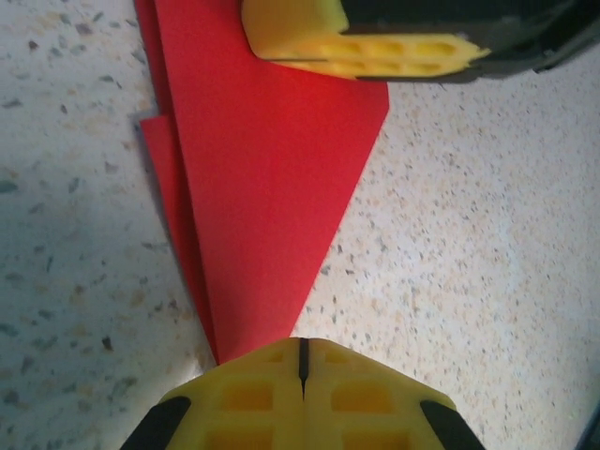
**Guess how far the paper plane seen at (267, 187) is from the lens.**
115 mm.

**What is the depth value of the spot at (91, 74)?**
87 mm.

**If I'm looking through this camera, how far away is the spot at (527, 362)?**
235 mm.

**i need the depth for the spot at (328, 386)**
67 mm.

